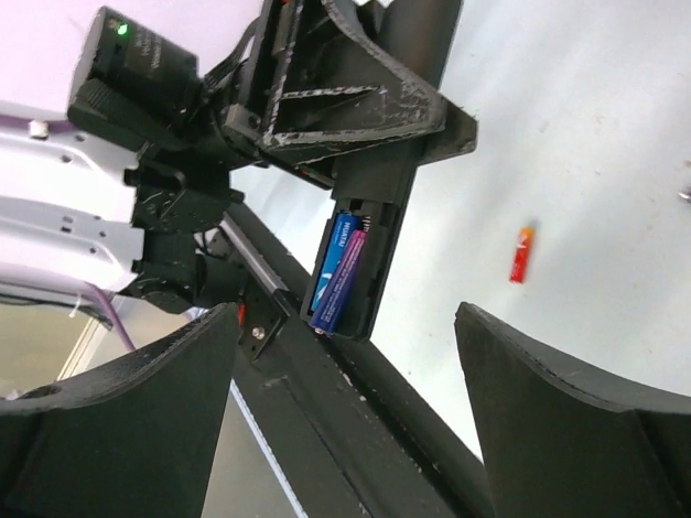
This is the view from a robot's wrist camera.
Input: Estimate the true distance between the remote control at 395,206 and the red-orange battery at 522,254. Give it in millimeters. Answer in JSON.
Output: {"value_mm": 193}
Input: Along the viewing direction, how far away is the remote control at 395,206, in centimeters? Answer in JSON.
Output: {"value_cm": 16.7}
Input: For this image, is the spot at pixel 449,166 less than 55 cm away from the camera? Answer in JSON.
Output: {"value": true}
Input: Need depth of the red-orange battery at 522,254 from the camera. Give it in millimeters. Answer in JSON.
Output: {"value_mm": 322}
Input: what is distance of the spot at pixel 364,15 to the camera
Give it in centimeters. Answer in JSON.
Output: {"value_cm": 21.8}
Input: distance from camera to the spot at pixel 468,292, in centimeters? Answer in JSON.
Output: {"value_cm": 35.1}
